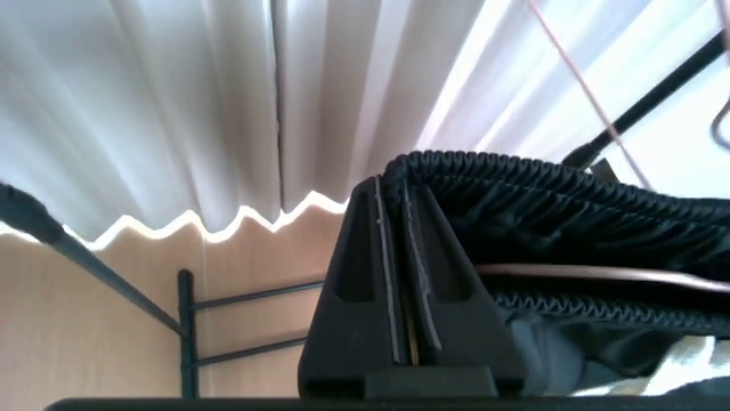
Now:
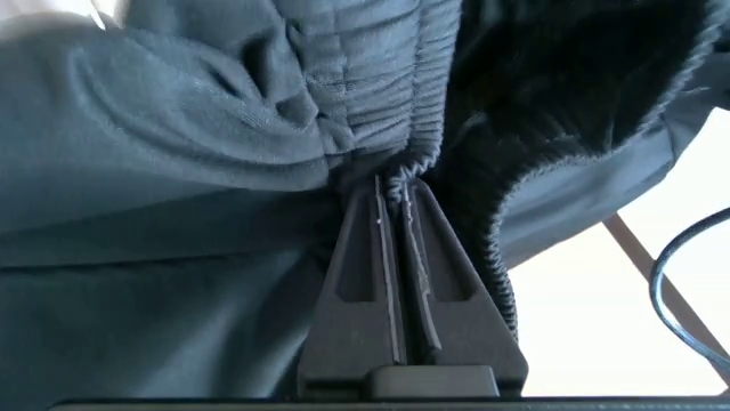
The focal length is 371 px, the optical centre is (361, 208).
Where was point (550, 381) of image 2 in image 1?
out of view
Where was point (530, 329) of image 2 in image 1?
out of view
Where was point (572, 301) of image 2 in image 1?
out of view
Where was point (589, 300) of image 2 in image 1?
out of view
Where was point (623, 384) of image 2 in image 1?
out of view
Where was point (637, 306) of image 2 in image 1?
out of view
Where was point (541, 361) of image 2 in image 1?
out of view
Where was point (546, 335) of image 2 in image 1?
out of view
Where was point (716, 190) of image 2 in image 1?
out of view
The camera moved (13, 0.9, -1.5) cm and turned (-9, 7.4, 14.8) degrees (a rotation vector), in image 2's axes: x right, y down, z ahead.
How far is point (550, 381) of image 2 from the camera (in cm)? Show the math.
Match in image 1: out of view, so can't triangulate
Estimated depth ~ 123.4 cm
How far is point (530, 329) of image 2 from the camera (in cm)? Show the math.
Match in image 1: out of view, so can't triangulate
Estimated depth ~ 130.1 cm
